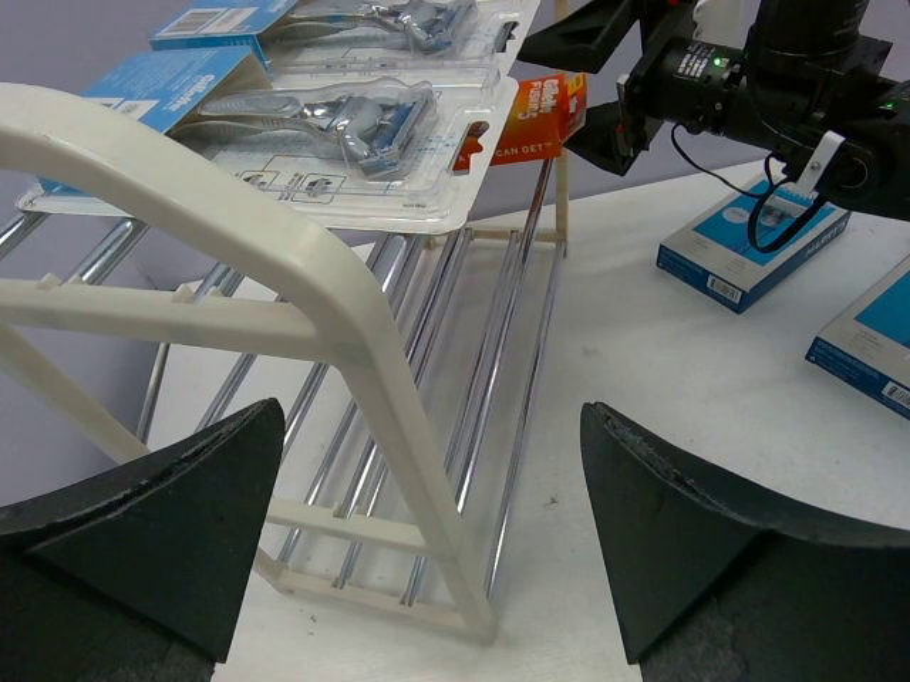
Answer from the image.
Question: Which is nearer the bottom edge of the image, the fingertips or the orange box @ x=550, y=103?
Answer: the fingertips

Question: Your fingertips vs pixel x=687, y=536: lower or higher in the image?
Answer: higher

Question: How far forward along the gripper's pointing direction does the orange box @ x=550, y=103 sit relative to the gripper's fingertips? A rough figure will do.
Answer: 13 in

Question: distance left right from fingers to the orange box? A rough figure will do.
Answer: 3 in right

